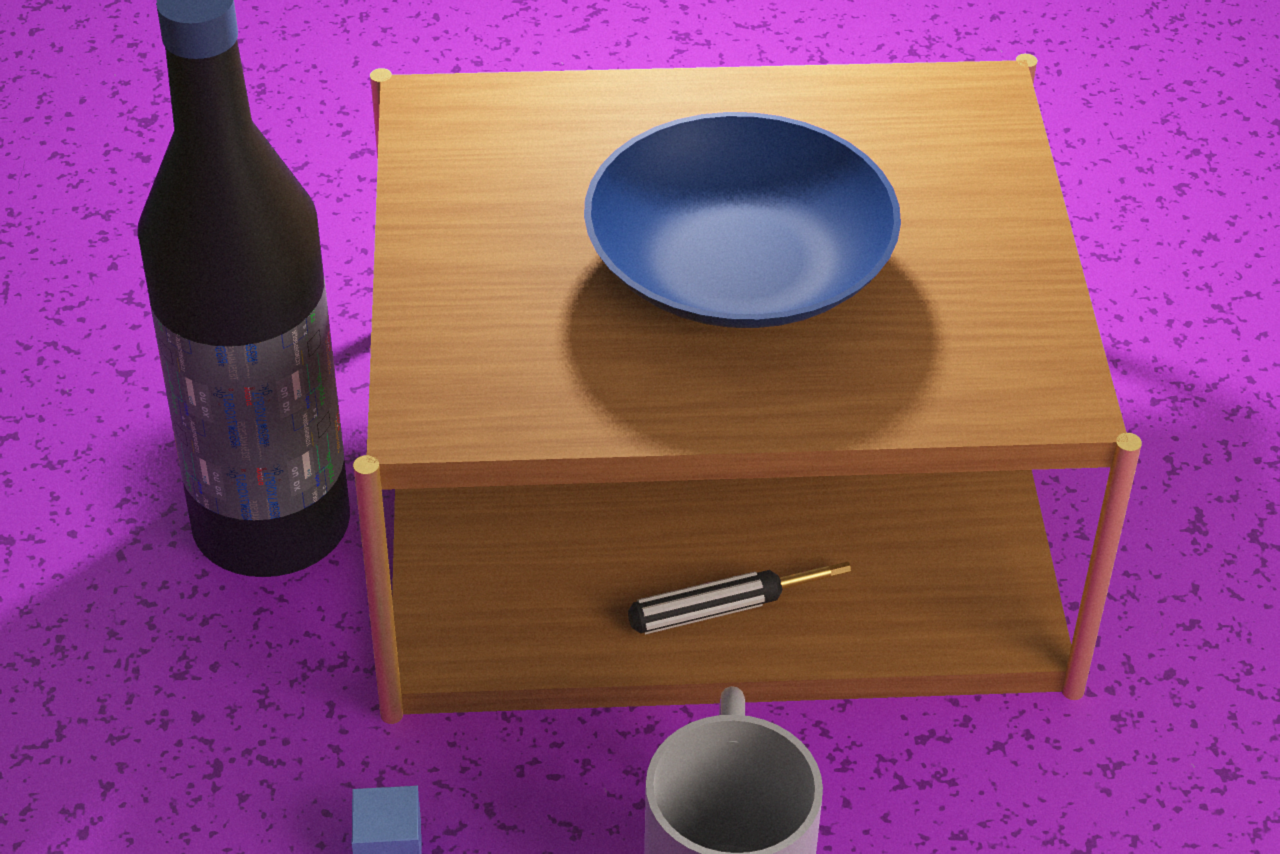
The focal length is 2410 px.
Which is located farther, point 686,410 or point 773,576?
point 773,576

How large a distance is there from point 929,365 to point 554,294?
16.2cm

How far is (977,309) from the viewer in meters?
1.027

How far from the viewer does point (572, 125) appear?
111.1cm

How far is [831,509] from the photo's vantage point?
3.758 ft

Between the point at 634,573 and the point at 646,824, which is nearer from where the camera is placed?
the point at 646,824

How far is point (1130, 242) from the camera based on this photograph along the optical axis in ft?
4.280

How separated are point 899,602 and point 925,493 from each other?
0.231 feet

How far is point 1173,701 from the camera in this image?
108.6 centimetres

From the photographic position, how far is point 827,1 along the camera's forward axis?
57.28 inches

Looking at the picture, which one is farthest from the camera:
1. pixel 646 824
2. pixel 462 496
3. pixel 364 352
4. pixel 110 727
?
pixel 364 352

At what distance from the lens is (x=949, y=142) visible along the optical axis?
1.105 metres

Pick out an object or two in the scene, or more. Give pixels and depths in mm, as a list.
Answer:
- screwdriver (719, 598): 1089 mm
- block (386, 820): 1003 mm

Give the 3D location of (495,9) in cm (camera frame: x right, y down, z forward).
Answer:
(-8.7, -25.0, 144.6)

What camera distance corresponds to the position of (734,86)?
1.132 meters

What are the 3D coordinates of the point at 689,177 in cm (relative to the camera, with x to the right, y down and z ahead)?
(2.2, -11.1, 106.9)

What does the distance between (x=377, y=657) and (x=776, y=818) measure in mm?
186

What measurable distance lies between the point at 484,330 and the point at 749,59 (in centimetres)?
45.5
